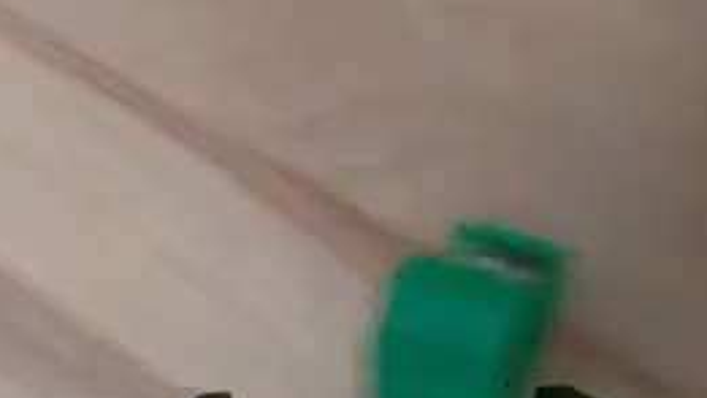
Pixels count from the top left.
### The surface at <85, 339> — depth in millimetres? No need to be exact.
161

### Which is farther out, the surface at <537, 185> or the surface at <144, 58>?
surface at <144, 58>

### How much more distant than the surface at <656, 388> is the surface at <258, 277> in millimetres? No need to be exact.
25

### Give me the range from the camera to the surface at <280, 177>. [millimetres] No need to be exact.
136

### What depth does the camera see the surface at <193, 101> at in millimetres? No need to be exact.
141

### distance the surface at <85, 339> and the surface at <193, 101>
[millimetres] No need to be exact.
53

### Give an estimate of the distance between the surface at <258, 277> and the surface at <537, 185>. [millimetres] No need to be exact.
48

